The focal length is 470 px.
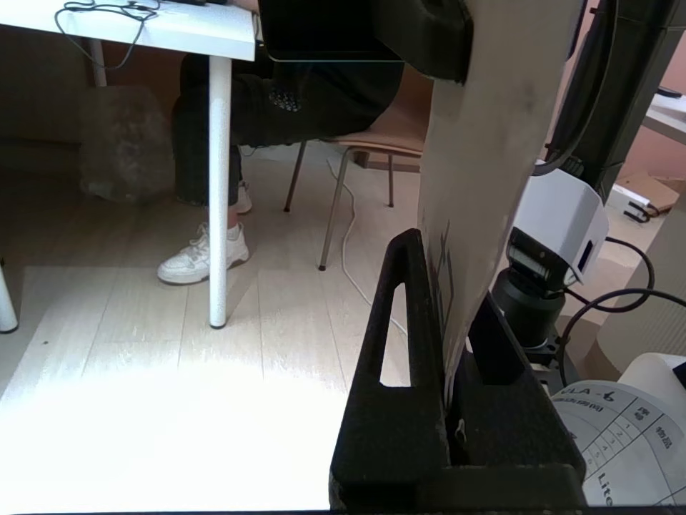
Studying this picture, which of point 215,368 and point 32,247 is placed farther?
point 32,247

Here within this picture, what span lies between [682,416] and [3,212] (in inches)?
70.62

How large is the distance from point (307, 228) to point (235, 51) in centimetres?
91.6

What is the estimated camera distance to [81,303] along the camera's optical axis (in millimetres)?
1253

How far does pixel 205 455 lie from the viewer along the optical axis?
3.150ft

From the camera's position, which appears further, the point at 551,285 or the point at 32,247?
the point at 32,247

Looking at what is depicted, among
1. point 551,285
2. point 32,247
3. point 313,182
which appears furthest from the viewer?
point 313,182

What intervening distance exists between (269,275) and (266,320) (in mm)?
200

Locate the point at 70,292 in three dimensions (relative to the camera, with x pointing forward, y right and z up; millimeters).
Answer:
(1281, -716, -94)

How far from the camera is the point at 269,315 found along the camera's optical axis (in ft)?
4.353

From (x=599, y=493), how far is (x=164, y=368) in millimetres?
1041

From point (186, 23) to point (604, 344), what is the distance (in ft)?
4.364

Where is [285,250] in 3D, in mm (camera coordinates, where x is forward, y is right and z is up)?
(1594, -190, 22)

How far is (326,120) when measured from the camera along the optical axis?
4.310 feet

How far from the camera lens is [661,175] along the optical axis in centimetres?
268.9

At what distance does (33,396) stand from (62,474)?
0.690 feet

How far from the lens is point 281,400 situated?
110.1 cm

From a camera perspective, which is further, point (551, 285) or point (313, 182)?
point (313, 182)

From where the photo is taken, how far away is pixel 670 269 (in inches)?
43.21

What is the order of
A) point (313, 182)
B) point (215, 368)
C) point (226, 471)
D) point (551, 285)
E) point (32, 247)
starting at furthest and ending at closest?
point (313, 182)
point (32, 247)
point (215, 368)
point (226, 471)
point (551, 285)

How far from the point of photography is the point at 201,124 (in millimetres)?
1171

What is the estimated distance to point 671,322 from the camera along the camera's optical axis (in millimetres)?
1106

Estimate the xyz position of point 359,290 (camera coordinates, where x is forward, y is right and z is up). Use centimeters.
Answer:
(149.7, 5.6, -10.6)
